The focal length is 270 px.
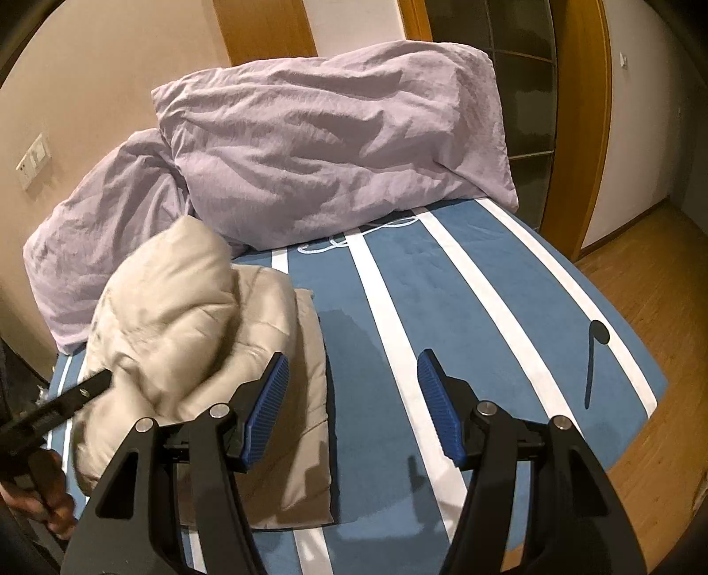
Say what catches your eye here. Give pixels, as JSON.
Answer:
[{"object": "jacket", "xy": [190, 318]}, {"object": "wooden floor", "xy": [655, 266]}]

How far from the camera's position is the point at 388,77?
1.092ft

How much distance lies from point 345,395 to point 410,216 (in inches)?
12.71

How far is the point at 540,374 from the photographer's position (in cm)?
22.0

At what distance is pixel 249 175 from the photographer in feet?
1.201

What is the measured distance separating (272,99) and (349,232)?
0.256m

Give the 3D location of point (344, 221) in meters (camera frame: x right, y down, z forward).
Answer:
(-0.013, -0.108, 0.431)

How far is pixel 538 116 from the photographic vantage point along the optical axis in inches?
32.05

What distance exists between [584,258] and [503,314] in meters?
1.380

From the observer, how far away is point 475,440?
64mm

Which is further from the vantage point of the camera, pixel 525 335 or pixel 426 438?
pixel 525 335

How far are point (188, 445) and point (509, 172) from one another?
2.062 feet

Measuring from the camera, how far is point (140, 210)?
0.375 meters

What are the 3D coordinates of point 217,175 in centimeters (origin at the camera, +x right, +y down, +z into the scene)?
(-21.3, -17.7, 36.4)

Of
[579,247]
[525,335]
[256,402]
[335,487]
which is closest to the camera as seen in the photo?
[256,402]

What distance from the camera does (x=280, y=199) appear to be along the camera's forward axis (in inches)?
15.27

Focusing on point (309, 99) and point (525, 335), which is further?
point (309, 99)

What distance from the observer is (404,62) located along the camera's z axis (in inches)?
12.69
